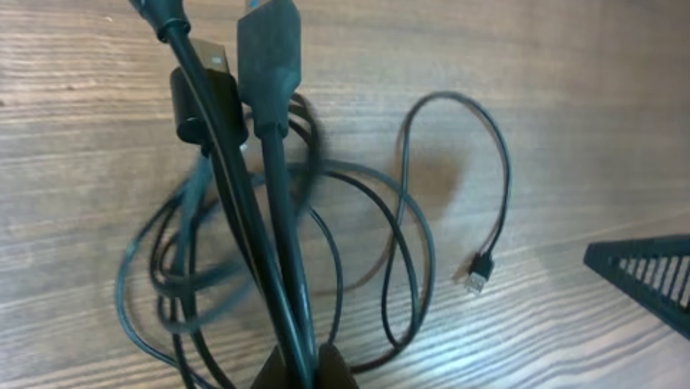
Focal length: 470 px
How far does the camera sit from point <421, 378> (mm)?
345 millimetres
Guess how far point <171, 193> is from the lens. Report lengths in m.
0.241 metres
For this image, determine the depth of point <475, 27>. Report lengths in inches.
14.2 inches
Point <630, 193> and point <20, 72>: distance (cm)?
53.0 centimetres
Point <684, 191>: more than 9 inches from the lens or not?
Yes
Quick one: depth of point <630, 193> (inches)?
19.4 inches
